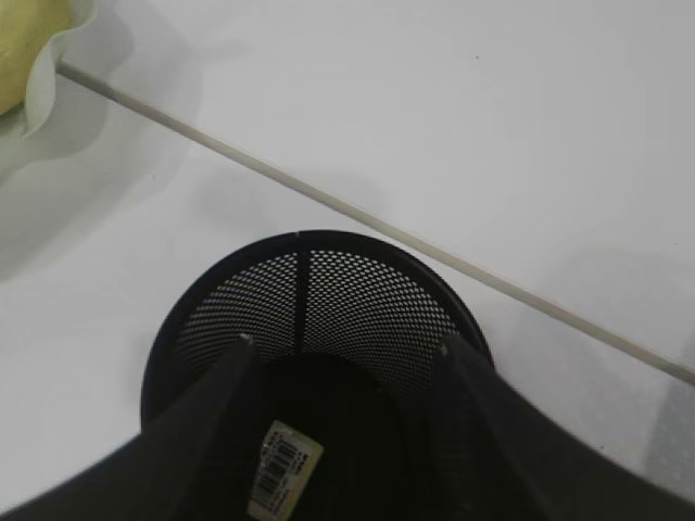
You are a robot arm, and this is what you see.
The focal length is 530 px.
The vertical component of the eraser located at (x=280, y=482)'s offset from the gripper axis, in the wrist image, is 8.6 centimetres down.
In the photo, the eraser located at (x=280, y=482) is found to the left of the gripper.
The gripper's remaining advance to be level with the eraser located at (x=280, y=482) is 4.1 centimetres.
